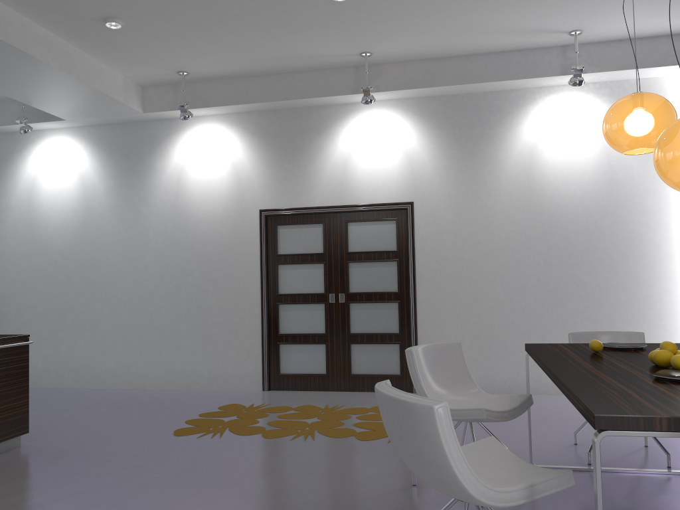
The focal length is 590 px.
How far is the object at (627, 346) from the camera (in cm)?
342.4
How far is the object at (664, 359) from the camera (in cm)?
266.5
